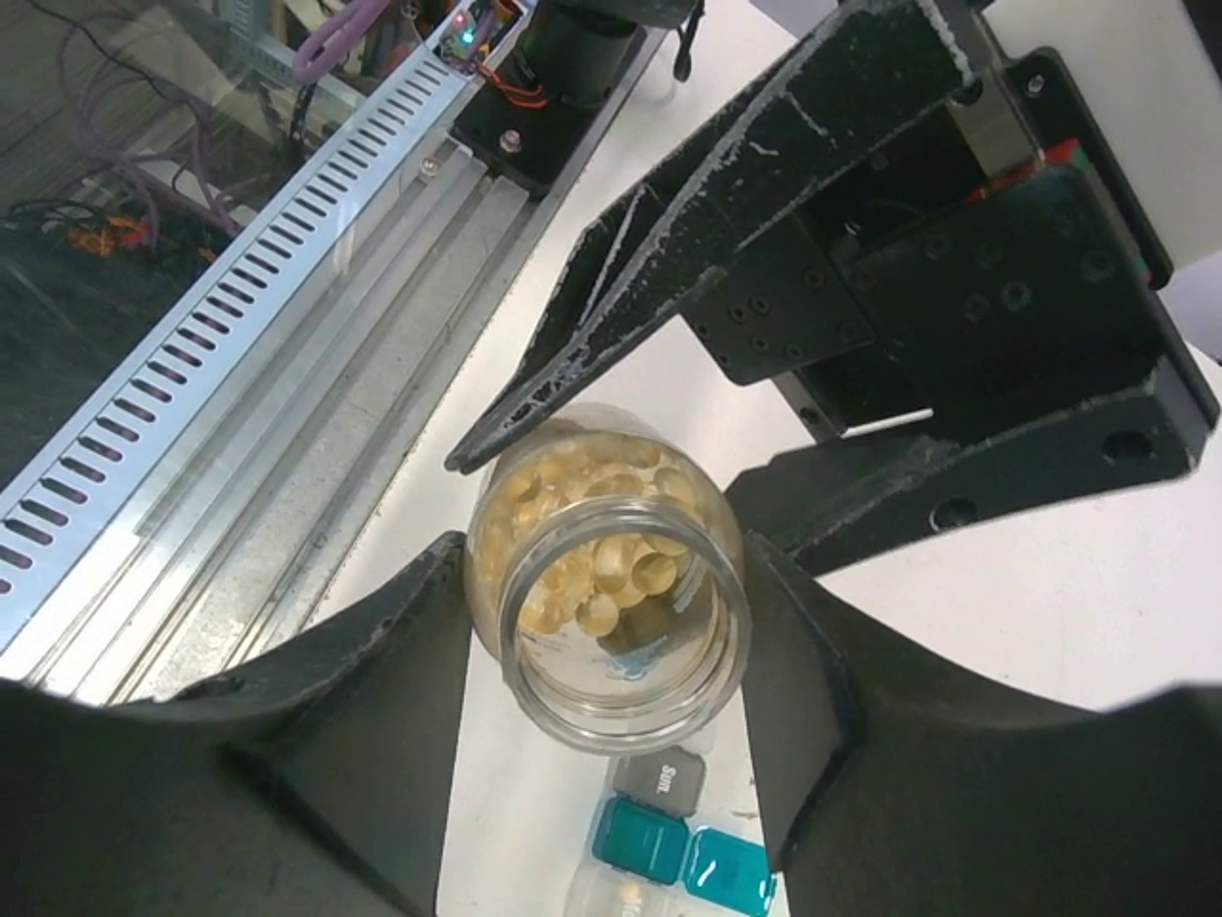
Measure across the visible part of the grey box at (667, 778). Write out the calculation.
Actual span ≈ 4.2 cm
Edge pixels: (619, 762), (702, 790)
Span in pixels = sqrt((702 - 619)^2 + (790 - 762)^2) = 88 px
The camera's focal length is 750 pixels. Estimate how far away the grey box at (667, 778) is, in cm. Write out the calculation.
Depth = focal length * actual span / span in pixels = 750 * 4.2 / 88 = 35.8 cm
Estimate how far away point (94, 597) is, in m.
0.293
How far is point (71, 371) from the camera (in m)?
0.320
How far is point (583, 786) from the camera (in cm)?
34.4
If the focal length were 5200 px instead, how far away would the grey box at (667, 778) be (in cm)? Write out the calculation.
Depth = focal length * actual span / span in pixels = 5200 * 4.2 / 88 = 248.2 cm
